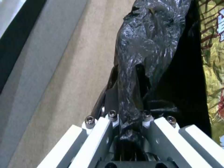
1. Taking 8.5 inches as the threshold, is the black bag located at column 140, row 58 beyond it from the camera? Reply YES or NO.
NO.
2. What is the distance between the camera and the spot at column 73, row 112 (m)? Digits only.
0.455
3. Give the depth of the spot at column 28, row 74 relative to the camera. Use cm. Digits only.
40.4
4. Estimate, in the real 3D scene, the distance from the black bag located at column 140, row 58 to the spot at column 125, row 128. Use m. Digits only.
0.048
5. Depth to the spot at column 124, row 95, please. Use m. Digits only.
0.098
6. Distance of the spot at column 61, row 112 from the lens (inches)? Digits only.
18.2
